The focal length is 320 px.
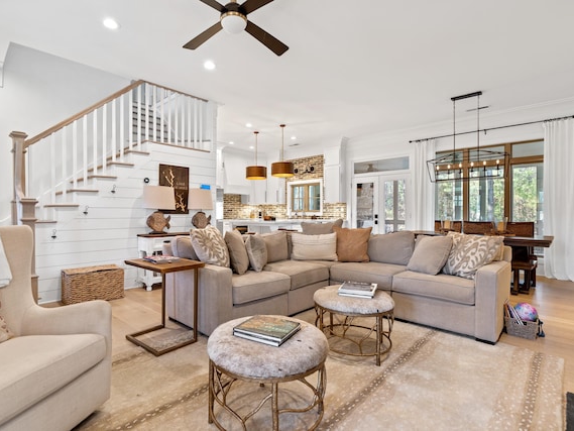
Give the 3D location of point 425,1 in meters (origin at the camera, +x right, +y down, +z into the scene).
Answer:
(1.23, -1.92, 2.88)

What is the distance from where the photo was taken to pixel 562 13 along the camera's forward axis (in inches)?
122

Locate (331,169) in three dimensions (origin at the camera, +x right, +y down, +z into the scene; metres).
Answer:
(1.11, -1.18, 8.10)

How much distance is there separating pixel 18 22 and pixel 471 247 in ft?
16.7

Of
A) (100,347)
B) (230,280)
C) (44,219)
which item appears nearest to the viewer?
(100,347)

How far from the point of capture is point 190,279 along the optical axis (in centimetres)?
291

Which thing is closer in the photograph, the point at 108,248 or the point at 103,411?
the point at 103,411

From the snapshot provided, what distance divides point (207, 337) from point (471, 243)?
2.67m

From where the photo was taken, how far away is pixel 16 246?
1805mm

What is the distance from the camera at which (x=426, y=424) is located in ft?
5.58

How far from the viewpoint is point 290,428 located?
5.38 feet

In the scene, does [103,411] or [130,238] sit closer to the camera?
[103,411]

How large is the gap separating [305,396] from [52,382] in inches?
52.2

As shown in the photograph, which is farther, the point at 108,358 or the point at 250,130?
the point at 250,130

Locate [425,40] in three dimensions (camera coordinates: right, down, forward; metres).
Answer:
(1.51, -1.92, 3.53)

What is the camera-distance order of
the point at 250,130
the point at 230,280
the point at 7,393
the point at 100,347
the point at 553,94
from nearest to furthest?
the point at 7,393, the point at 100,347, the point at 230,280, the point at 553,94, the point at 250,130

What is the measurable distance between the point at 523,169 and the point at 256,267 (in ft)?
17.9

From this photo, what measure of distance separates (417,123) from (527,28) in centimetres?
344

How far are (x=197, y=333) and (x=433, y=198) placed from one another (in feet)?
18.8

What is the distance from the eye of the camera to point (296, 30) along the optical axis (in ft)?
10.9

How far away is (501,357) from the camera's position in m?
2.51

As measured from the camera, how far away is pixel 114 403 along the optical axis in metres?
1.80

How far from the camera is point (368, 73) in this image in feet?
14.2
